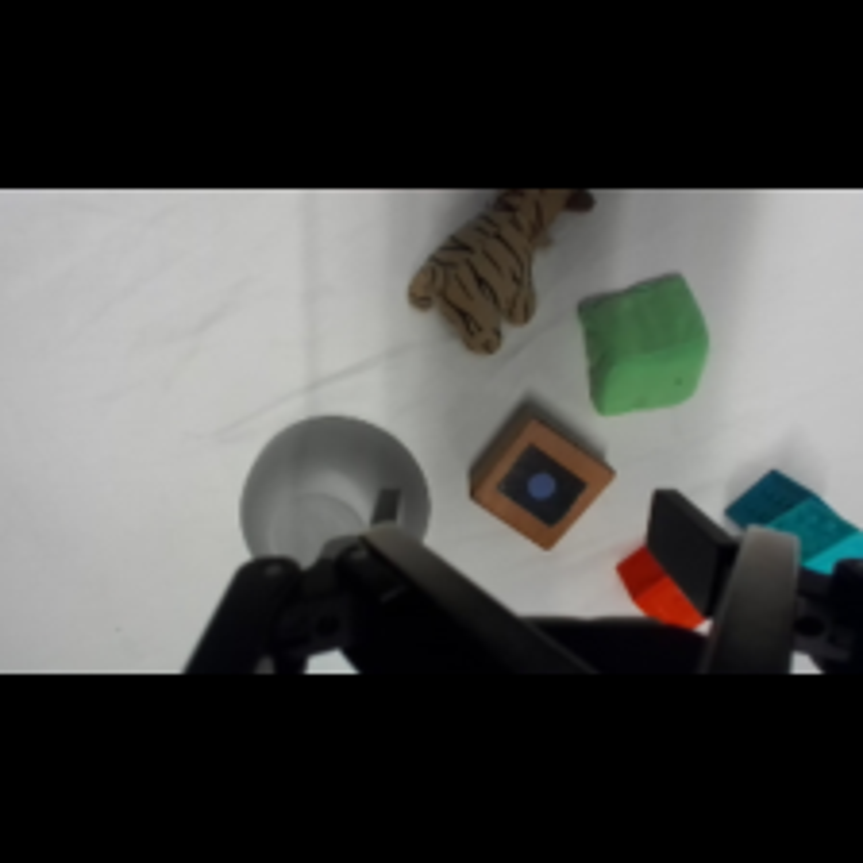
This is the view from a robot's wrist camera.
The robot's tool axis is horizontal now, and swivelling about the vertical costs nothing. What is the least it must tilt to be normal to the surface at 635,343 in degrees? 53 degrees
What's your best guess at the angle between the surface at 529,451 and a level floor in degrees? 1 degree
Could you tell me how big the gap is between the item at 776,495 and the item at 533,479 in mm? 124 mm
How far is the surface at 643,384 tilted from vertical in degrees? 58 degrees
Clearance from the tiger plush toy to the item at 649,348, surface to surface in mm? 36 mm
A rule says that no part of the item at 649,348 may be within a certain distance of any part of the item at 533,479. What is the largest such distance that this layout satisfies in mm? 33 mm
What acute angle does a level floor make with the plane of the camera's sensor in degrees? 15 degrees
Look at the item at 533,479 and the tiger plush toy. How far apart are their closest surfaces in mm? 59 mm
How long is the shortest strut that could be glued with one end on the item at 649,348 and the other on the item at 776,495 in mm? 119 mm
